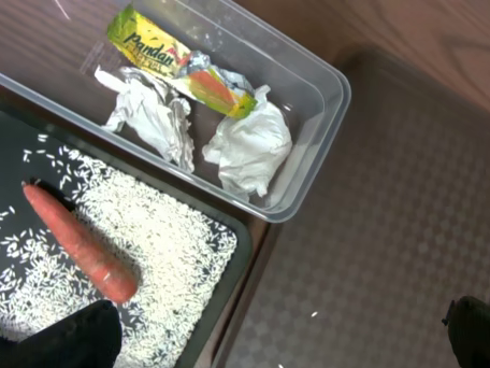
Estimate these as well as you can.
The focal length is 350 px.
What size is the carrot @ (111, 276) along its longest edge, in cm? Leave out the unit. 12.7
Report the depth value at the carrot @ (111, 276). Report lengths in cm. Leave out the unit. 29.3
